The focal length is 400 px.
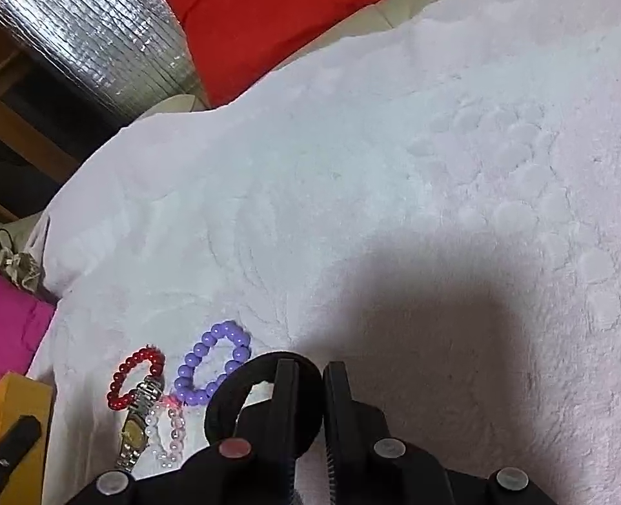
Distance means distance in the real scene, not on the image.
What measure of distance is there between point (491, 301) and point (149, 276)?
32.1cm

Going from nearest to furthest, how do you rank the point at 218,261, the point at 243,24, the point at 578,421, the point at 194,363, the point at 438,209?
the point at 578,421
the point at 438,209
the point at 194,363
the point at 218,261
the point at 243,24

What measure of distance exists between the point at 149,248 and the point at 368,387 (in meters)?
0.327

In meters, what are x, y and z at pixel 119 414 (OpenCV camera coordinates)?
(-0.155, 0.131, 0.277)

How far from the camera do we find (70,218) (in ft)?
2.083

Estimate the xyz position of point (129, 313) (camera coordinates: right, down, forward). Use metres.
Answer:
(-0.179, 0.059, 0.360)

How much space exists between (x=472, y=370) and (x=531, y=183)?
9.7 cm

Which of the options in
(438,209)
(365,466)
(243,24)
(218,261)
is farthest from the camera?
(243,24)

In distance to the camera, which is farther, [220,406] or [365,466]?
[220,406]

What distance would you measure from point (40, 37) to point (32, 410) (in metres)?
0.948

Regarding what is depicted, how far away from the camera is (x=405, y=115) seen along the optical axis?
25.7cm

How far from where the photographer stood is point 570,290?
13.8 centimetres

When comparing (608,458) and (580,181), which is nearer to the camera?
(608,458)

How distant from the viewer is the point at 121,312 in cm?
37.5

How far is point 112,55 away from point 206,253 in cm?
85.0

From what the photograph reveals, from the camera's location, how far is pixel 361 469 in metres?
0.075

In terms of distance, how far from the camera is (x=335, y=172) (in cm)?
26.7

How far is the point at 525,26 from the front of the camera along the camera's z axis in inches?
9.12

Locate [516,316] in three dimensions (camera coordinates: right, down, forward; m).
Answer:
(0.086, 0.026, 0.148)

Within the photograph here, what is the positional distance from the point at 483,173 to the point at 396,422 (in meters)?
0.132

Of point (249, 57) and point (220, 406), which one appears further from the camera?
point (249, 57)

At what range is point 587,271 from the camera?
0.136 metres

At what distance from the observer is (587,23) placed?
0.641 ft
